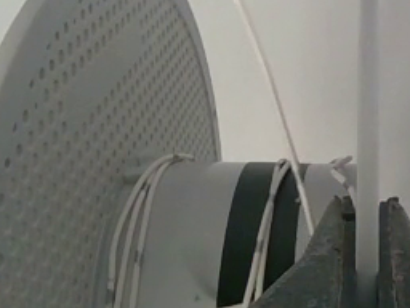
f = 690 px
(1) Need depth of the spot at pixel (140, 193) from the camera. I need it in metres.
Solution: 0.178 metres
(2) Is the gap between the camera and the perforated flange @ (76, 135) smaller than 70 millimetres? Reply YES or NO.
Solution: NO
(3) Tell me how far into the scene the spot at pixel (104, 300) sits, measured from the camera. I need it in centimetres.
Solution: 16.7 centimetres
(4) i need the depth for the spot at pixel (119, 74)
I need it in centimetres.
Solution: 17.4 centimetres
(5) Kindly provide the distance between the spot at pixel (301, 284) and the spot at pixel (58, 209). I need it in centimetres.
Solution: 6.8 centimetres
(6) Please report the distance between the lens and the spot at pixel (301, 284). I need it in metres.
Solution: 0.096 metres
